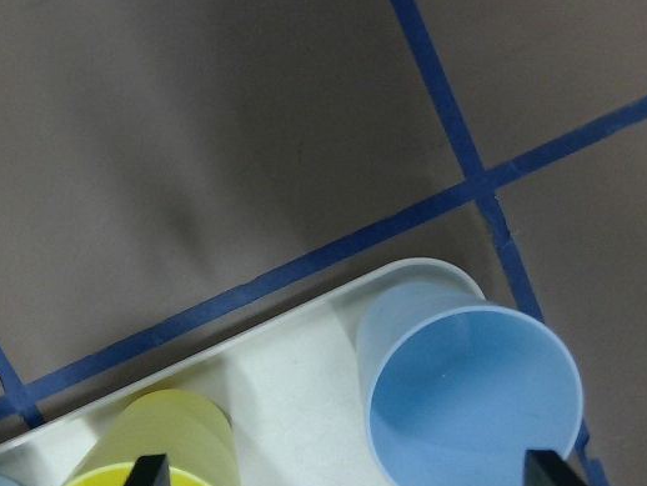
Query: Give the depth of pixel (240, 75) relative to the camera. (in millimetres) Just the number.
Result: 257
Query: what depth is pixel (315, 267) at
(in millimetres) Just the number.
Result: 274
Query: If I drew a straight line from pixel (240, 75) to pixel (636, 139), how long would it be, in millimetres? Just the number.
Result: 188
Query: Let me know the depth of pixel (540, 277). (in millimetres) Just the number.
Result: 288
